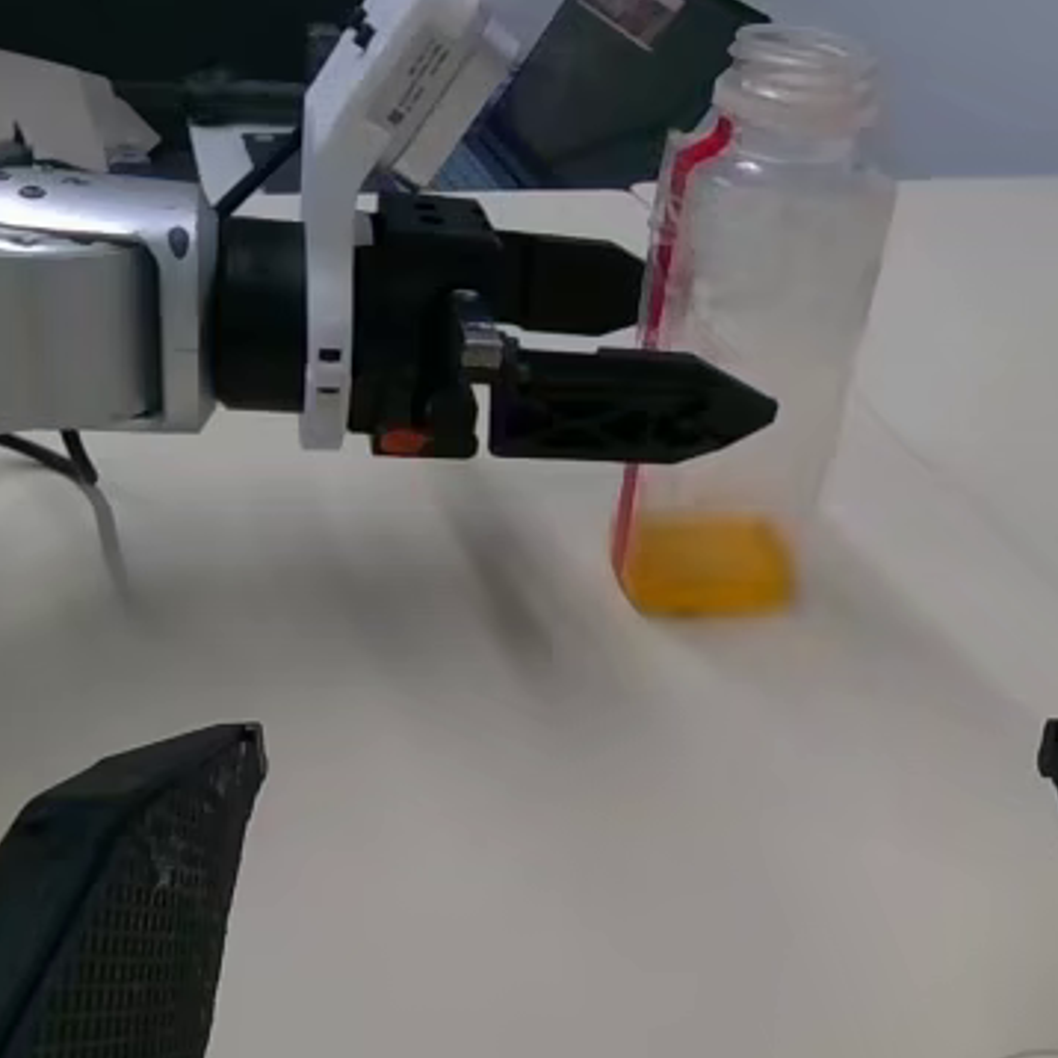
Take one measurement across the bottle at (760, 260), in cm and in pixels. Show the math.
True size: about 16.5 cm
Edges: (678, 612), (814, 31)
Apparent size = sqrt((814 - 678)^2 + (612 - 31)^2) = 597 px
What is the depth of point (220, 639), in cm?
32.8
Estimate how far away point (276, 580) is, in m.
0.351
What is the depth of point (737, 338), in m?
0.313
